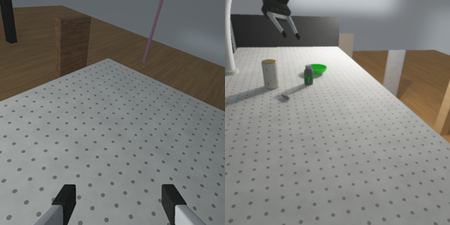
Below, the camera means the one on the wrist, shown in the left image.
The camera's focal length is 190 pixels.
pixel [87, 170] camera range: 40.8 cm
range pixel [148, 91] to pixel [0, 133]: 49.5 cm
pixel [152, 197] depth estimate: 38.5 cm
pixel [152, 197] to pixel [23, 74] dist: 235.7 cm
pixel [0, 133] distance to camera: 44.6 cm
